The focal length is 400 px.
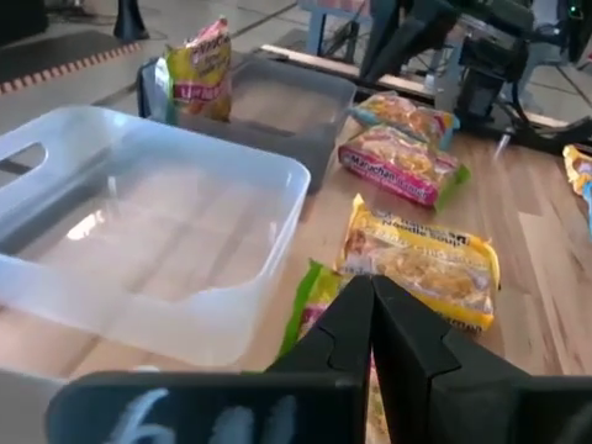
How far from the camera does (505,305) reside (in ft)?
1.058

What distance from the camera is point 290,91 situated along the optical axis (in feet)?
2.060

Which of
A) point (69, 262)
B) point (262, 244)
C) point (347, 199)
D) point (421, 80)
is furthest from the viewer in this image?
point (421, 80)

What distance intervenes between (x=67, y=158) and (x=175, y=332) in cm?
18.6

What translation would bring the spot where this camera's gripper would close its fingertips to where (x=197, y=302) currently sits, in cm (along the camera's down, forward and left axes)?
(2.0, 9.4, 6.9)

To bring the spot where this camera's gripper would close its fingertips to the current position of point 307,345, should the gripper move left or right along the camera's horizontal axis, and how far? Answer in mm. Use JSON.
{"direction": "left", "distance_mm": 20}

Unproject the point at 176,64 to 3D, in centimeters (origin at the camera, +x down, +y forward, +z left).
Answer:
(-14.3, 37.5, 10.7)

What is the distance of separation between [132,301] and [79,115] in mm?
175

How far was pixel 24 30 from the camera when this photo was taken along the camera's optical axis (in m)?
2.974

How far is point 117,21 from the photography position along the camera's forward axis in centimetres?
335.2

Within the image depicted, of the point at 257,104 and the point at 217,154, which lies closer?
the point at 217,154

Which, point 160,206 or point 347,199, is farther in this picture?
point 347,199

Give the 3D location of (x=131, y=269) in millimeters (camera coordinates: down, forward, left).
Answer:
(35, 308, 120)

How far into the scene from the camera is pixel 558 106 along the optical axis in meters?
3.162

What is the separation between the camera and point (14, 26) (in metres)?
2.894

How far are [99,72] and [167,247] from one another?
2.873 meters

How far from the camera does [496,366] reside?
57 mm

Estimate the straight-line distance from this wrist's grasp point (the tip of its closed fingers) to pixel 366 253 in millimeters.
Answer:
198

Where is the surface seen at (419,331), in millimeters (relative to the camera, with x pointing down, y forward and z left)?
(20, 70, -23)

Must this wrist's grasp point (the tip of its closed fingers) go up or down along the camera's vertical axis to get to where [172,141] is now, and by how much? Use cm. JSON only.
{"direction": "up", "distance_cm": 8.2}

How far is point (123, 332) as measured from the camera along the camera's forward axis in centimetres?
25.5

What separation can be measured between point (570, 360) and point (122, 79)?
2.945 metres

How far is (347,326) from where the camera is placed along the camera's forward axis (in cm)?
7.3

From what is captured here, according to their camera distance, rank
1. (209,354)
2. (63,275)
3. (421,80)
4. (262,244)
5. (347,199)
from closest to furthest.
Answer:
(63,275)
(209,354)
(262,244)
(347,199)
(421,80)

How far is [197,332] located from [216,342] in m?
0.014

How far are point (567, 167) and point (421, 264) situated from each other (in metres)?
0.372

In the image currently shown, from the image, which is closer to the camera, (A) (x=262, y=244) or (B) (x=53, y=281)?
(B) (x=53, y=281)
